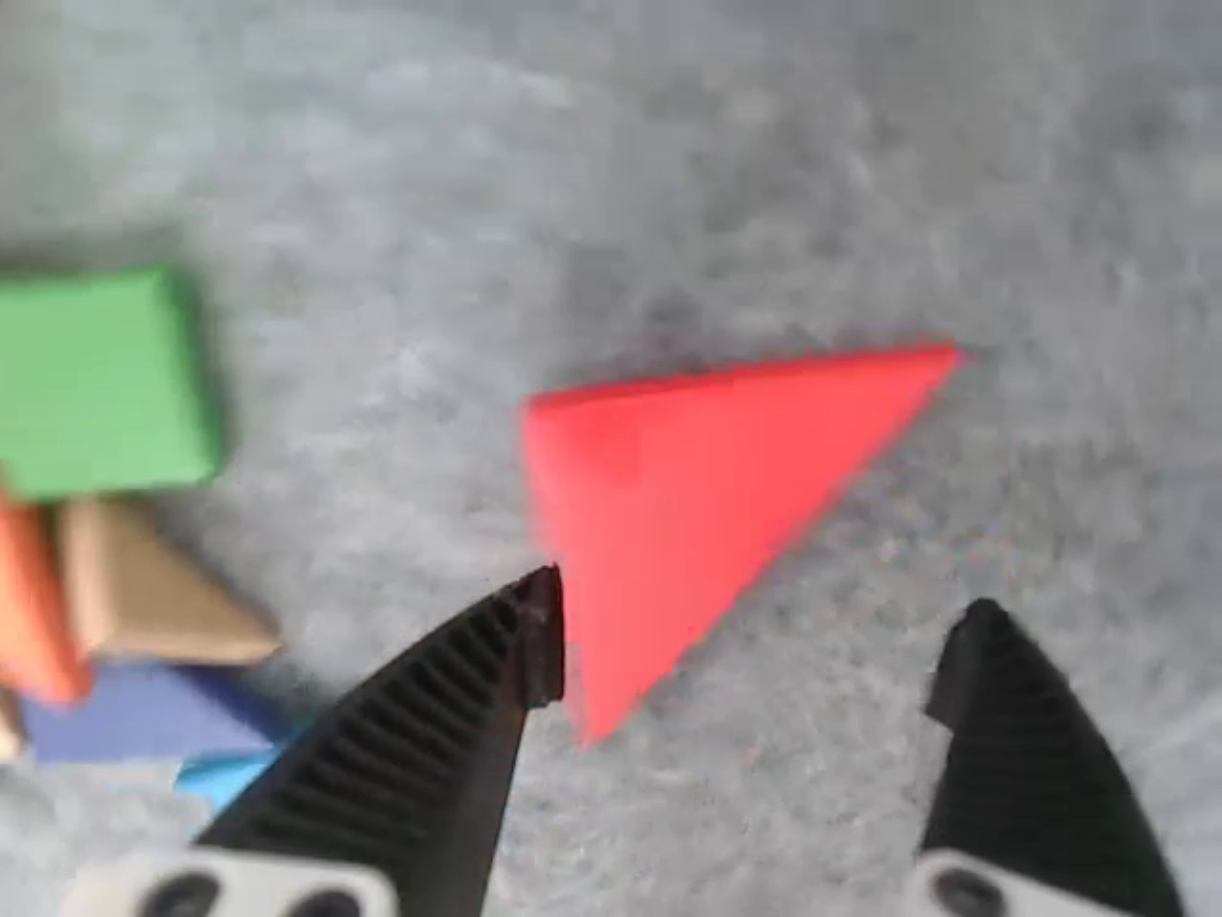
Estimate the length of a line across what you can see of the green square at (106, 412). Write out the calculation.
True size ≈ 3.6 cm
Edges: (94, 278), (114, 489)
Size in pixels = √((114 − 94)² + (489 − 278)²) = 212 px
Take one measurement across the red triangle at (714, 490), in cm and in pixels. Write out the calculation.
True size ≈ 4.1 cm
Edges: (606, 386), (778, 551)
Size in pixels = √((778 − 606)² + (551 − 386)²) = 238 px
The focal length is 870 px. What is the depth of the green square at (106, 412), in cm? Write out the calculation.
Depth = focal length × true size / size in pixels = 870 × 3.6 / 212 = 14.8 cm
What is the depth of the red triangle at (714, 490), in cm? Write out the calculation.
Depth = focal length × true size / size in pixels = 870 × 4.1 / 238 = 15.0 cm
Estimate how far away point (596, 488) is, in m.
0.14
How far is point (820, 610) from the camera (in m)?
0.16
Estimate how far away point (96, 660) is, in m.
0.16
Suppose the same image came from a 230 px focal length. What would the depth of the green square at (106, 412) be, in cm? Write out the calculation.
Depth = focal length × true size / size in pixels = 230 × 3.6 / 212 = 3.9 cm
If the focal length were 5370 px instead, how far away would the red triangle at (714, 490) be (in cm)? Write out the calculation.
Depth = focal length × true size / size in pixels = 5370 × 4.1 / 238 = 92.5 cm
